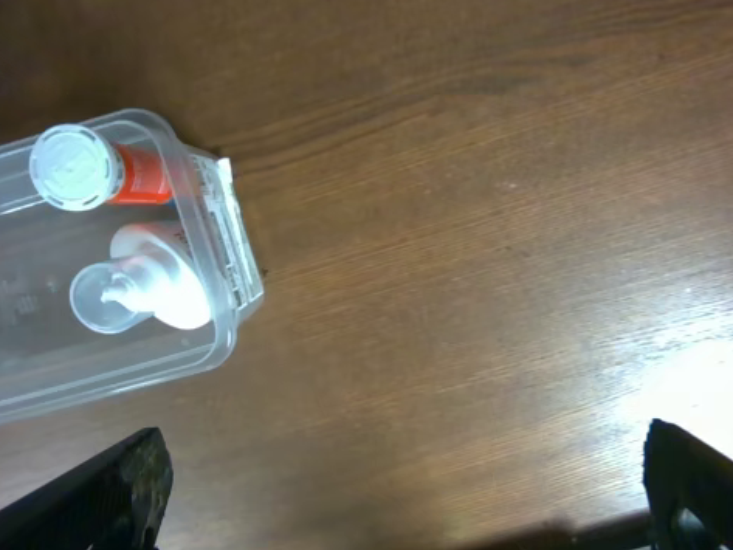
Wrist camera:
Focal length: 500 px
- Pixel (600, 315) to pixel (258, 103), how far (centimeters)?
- About 27.0 cm
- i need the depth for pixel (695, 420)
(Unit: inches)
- About 13.3 in
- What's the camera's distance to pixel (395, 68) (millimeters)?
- About 324 mm
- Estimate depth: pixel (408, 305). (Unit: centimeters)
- About 34.6 cm
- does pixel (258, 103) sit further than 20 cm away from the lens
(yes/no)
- Yes
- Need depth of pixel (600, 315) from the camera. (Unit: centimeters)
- About 33.4 cm
